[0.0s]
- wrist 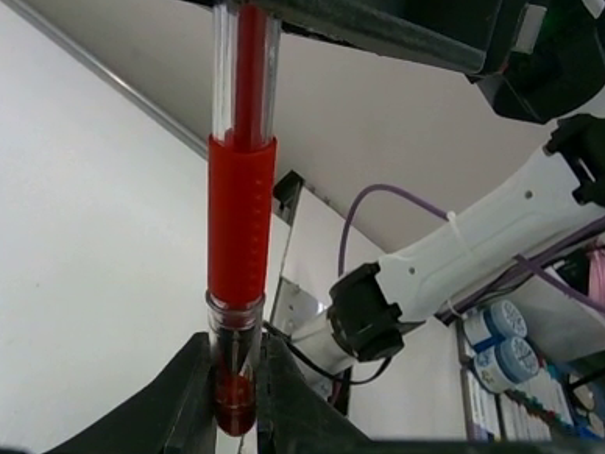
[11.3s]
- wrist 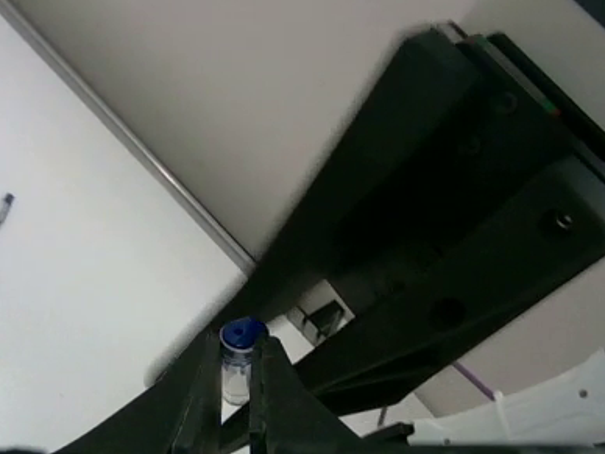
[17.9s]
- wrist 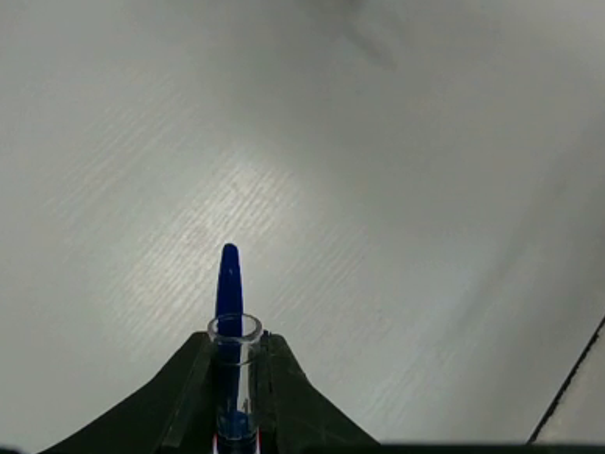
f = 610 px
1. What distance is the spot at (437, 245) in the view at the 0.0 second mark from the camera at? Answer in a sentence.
From where the picture was taken, the spot at (437, 245) in the view at the 0.0 second mark is about 54.3 cm away.
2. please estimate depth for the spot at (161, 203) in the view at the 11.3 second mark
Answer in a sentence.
The estimated depth of the spot at (161, 203) in the view at the 11.3 second mark from the camera is 74.2 cm.
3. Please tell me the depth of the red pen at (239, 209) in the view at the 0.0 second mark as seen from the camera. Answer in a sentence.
The red pen at (239, 209) in the view at the 0.0 second mark has a depth from the camera of 9.5 cm.
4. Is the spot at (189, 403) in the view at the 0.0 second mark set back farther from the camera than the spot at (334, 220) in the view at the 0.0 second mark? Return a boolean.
false
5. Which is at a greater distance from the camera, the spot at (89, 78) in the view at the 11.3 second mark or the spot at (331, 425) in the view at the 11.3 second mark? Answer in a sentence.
Measured from the camera, the farther of the spot at (89, 78) in the view at the 11.3 second mark and the spot at (331, 425) in the view at the 11.3 second mark is the spot at (89, 78) in the view at the 11.3 second mark.
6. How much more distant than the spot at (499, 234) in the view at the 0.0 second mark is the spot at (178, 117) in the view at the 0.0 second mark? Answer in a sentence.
The depth of the spot at (178, 117) in the view at the 0.0 second mark minus the depth of the spot at (499, 234) in the view at the 0.0 second mark comes out to 36.8 cm.
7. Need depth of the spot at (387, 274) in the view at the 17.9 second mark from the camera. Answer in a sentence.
The spot at (387, 274) in the view at the 17.9 second mark sits 39.8 cm from the camera.
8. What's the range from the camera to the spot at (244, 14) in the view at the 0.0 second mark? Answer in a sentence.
The depth of the spot at (244, 14) in the view at the 0.0 second mark is 7.8 cm.
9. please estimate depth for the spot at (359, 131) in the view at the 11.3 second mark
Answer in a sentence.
The range from the camera to the spot at (359, 131) in the view at the 11.3 second mark is 16.1 cm.
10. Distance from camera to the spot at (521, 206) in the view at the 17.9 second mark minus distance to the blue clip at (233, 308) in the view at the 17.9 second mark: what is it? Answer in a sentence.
Along the optical axis, the spot at (521, 206) in the view at the 17.9 second mark is offset behind the blue clip at (233, 308) in the view at the 17.9 second mark by 30.7 cm.
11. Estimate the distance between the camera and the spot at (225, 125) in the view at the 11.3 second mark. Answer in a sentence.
The spot at (225, 125) in the view at the 11.3 second mark sits 81.1 cm from the camera.
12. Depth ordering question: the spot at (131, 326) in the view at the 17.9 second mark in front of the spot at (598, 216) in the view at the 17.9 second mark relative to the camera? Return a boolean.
true
